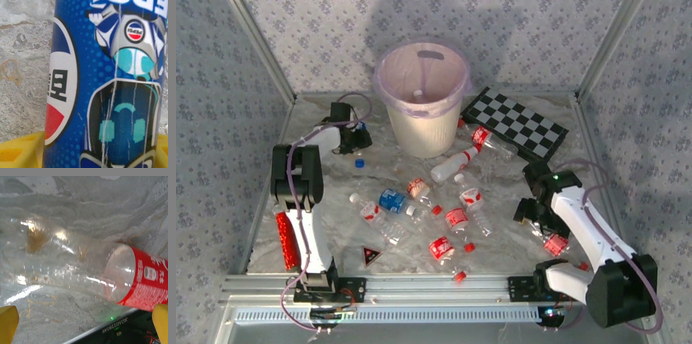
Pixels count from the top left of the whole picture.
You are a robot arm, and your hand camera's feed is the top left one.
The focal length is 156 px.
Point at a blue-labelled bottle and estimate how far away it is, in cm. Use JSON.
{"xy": [110, 84], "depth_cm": 5.7}
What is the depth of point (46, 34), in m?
0.103
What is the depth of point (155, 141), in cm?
6.3
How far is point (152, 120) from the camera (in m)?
0.060
